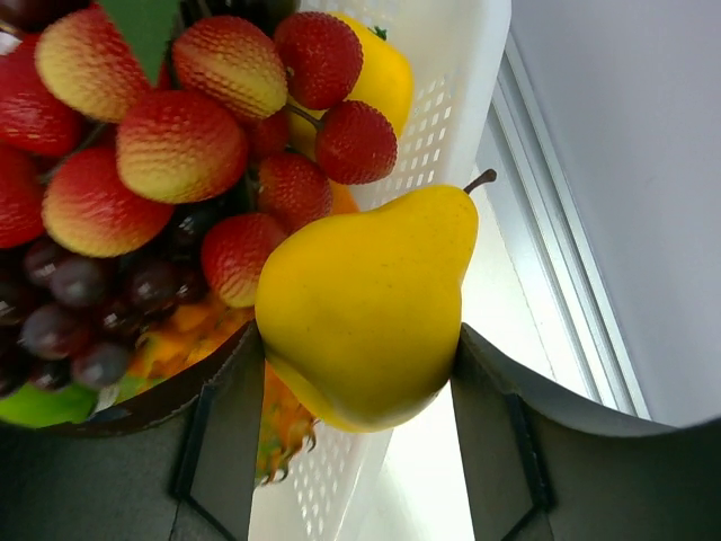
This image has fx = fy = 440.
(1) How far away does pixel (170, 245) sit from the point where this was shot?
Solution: Approx. 18 cm
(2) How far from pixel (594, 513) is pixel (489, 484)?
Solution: Approx. 4 cm
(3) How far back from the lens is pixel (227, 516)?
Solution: Approx. 10 cm
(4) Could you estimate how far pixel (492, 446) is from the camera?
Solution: Approx. 10 cm
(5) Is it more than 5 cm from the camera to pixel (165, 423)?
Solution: Yes
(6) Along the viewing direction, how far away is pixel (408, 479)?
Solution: Approx. 30 cm
